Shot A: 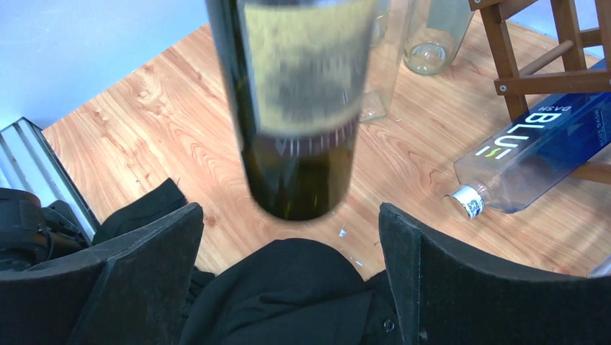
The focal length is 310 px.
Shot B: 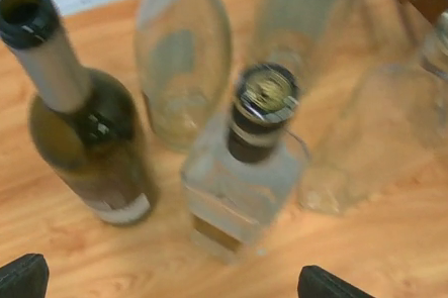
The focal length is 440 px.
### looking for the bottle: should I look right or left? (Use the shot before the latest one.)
right

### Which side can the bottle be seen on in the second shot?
left

